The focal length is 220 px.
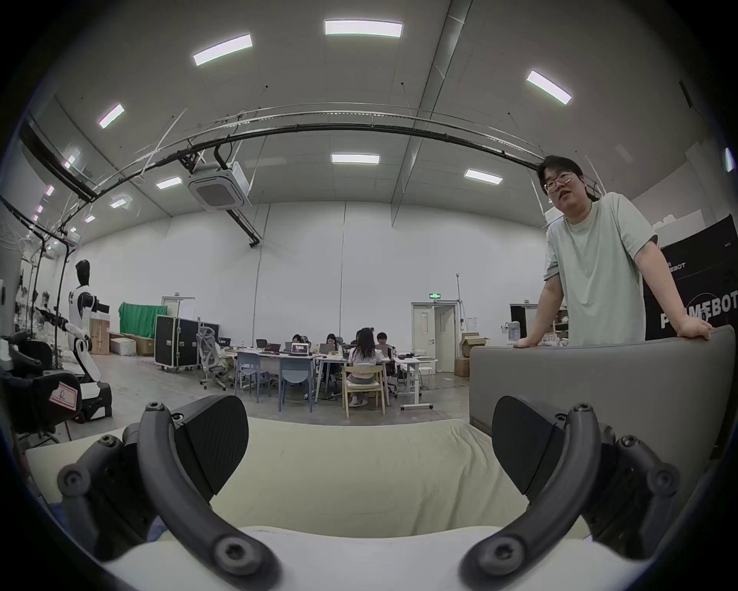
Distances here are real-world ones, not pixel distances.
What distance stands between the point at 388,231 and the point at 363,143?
2903 millimetres

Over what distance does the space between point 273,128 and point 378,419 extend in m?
4.217

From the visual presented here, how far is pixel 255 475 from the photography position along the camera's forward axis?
59.9 centimetres

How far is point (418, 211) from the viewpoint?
7.028m

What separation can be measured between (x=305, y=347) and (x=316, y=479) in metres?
3.427

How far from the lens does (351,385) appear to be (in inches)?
112.05

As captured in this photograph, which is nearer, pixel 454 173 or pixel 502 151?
pixel 502 151

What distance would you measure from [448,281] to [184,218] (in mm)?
10061

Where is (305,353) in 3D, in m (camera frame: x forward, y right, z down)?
(3.843, -1.174, 1.058)

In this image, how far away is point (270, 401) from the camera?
306.2 centimetres

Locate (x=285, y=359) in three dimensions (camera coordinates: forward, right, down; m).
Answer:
(2.872, -1.177, 0.898)

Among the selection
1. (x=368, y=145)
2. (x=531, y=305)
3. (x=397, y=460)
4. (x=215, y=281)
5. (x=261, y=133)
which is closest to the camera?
(x=397, y=460)

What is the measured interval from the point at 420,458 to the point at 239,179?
407.5 centimetres

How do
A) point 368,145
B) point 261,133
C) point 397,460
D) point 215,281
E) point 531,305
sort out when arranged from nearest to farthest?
point 397,460 → point 261,133 → point 368,145 → point 215,281 → point 531,305

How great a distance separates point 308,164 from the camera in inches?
200.10

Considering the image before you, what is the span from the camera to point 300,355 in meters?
3.704

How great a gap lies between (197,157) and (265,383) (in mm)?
4766

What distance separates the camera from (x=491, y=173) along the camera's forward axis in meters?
5.106

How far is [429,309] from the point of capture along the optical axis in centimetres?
646.8

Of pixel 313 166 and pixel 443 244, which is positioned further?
pixel 443 244

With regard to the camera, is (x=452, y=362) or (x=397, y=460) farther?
(x=452, y=362)

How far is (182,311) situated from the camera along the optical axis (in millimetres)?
5605

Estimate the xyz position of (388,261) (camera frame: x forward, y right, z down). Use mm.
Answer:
(6542, 596, -1030)
